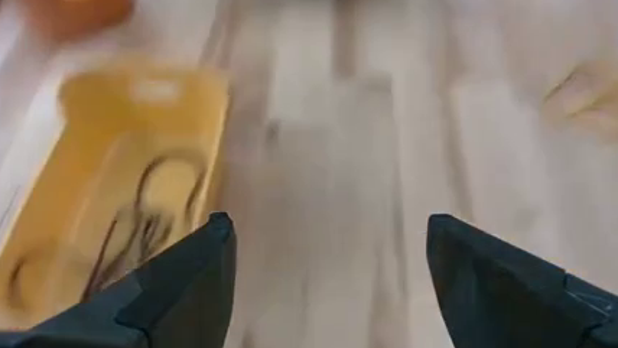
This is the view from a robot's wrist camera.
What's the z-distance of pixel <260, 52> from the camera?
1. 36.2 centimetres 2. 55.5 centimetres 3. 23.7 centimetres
1
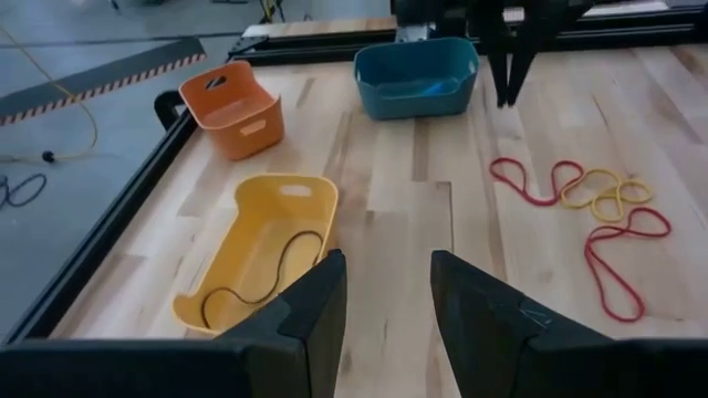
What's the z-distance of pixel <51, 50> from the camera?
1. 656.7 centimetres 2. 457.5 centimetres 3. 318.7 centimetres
3
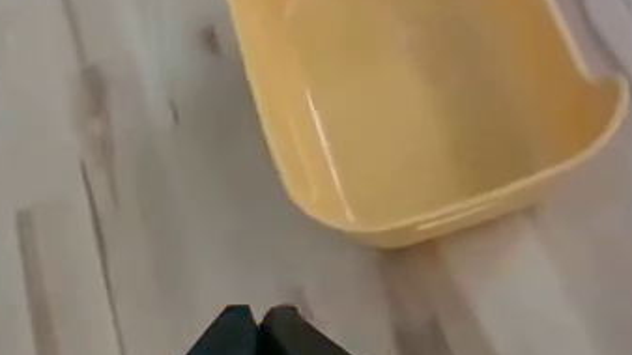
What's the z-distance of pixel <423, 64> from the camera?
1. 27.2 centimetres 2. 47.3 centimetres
1
